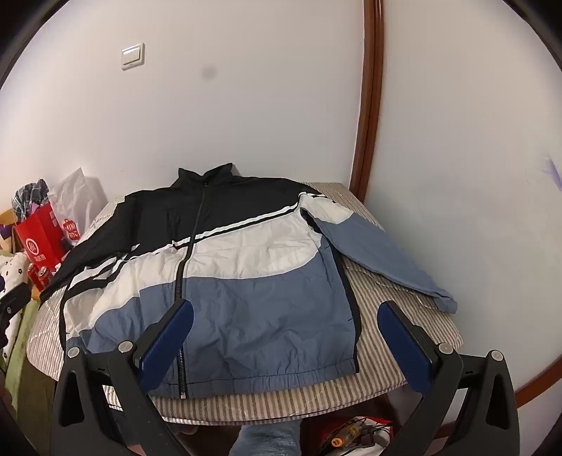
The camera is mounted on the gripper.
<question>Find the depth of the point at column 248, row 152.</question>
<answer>68.2 cm</answer>
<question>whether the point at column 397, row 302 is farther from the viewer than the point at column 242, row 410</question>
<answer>yes</answer>
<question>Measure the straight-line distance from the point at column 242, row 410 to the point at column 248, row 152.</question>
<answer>69.3 cm</answer>
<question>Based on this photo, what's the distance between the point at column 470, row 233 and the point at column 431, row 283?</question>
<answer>14.7 cm</answer>
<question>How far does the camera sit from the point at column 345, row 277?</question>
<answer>37.4 cm</answer>
